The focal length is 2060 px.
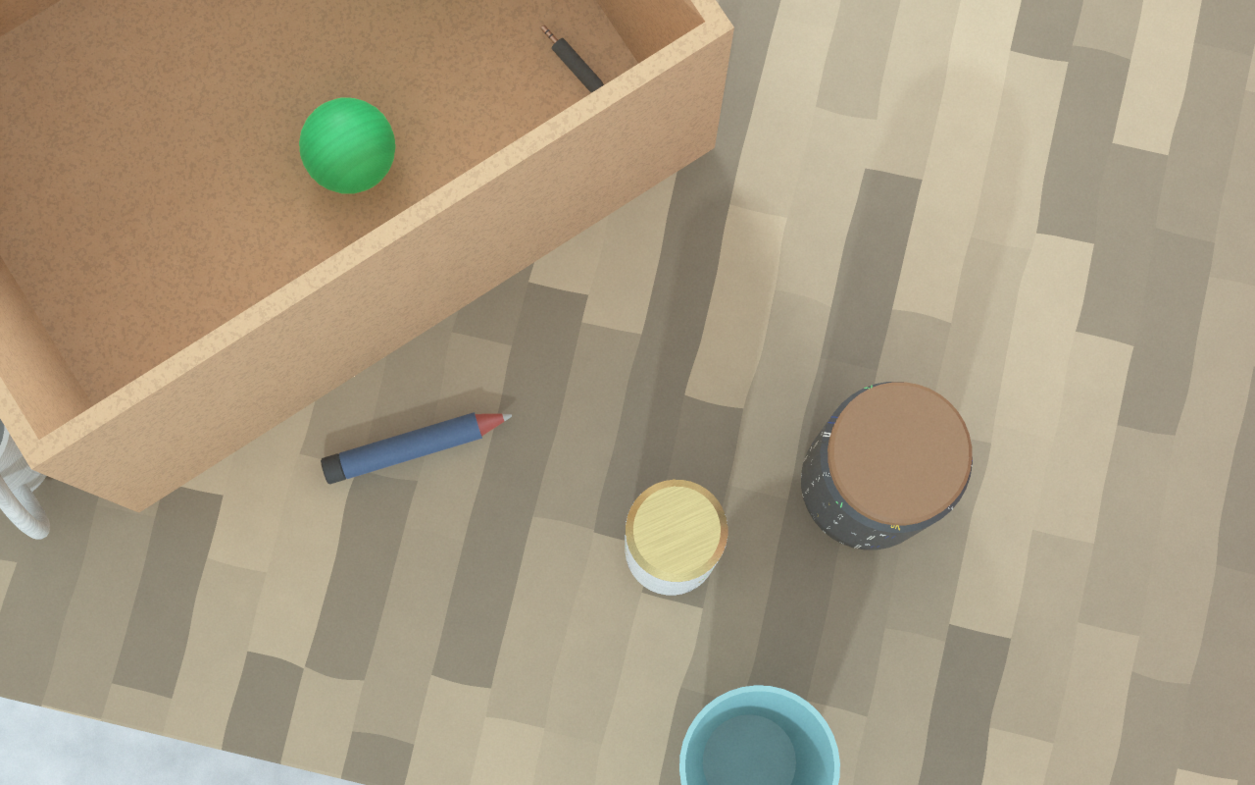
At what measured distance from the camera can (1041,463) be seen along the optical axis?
1.202m

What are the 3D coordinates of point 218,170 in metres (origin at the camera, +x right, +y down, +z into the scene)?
(-0.243, -0.132, 1.224)

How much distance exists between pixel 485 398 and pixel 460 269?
10.8 cm

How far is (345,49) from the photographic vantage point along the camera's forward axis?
4.055 feet

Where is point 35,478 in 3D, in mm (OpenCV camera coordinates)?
(-340, 49, 1185)

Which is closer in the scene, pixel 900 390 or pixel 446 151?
pixel 900 390

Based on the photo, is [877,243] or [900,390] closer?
[900,390]

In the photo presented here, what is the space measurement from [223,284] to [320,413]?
96mm

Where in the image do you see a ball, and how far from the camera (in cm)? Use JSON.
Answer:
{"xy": [347, 145], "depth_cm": 117.1}

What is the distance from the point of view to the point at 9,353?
1.046 m

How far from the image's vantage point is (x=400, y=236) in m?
0.997

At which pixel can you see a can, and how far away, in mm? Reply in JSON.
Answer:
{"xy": [675, 536], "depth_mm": 1061}

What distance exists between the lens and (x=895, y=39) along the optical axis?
48.84 inches

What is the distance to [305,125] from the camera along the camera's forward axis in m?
1.186

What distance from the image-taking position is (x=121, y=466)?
3.527 feet

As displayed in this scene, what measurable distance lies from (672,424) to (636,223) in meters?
0.122

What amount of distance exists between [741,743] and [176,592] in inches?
13.23

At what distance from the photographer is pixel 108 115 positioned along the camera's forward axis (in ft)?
4.033

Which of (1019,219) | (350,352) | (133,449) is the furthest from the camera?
(1019,219)
